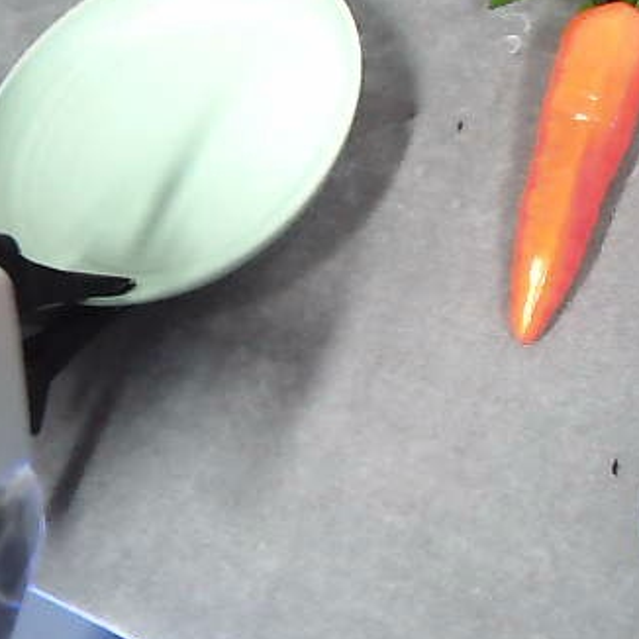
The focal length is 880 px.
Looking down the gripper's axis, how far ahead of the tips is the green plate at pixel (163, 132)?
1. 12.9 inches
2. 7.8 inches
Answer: 1
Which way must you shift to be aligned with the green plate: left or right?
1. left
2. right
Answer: 1
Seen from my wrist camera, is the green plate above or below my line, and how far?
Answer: up by 0.2 inches
